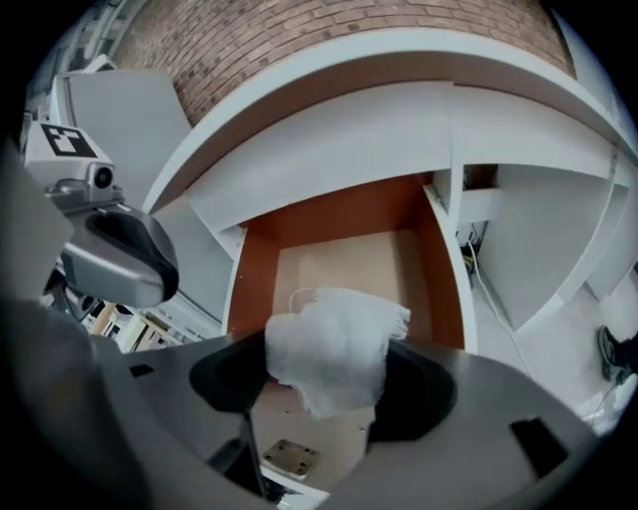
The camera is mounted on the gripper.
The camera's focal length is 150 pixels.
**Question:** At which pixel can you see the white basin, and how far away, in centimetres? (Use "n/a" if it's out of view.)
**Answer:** n/a

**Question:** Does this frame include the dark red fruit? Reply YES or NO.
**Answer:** NO

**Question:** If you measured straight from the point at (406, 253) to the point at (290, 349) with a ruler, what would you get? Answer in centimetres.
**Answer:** Straight line: 22.7 centimeters.

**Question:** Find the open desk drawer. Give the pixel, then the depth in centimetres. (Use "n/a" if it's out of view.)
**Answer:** (343, 262), 26.5 centimeters

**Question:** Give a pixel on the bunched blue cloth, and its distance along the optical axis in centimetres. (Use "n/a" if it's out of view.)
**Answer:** n/a

